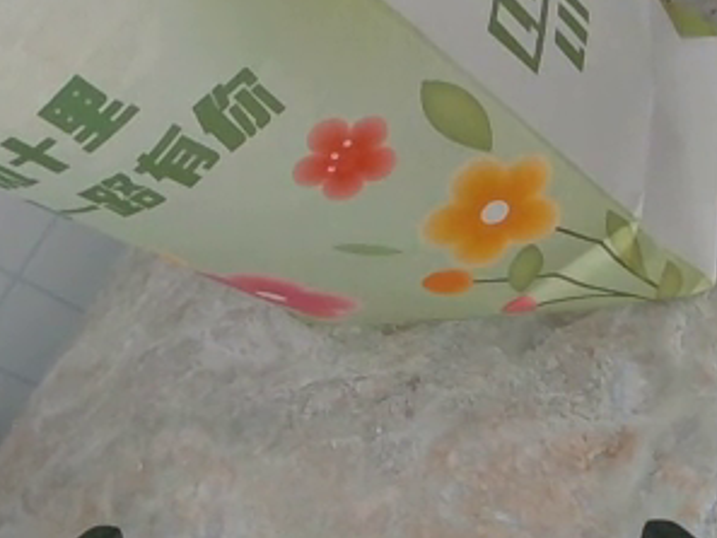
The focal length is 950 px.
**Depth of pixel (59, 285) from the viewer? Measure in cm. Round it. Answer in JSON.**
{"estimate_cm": 70}

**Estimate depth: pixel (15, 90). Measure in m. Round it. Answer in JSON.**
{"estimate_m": 0.22}

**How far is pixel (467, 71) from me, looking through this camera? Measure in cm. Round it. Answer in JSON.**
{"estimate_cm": 25}

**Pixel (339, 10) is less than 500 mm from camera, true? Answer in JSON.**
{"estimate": true}

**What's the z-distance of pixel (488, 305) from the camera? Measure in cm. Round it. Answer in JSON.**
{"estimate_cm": 33}

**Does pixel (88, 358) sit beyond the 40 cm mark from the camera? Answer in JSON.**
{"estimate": true}

